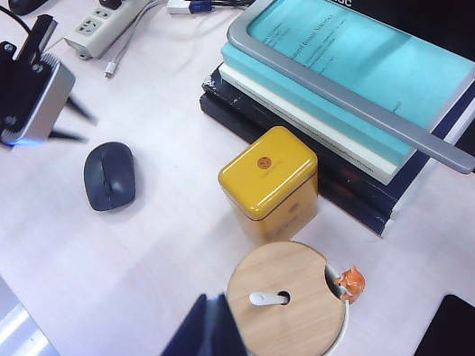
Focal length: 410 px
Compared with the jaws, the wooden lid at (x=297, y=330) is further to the right in the image.
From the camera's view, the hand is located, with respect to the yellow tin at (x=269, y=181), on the left.
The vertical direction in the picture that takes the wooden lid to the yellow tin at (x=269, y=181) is up.
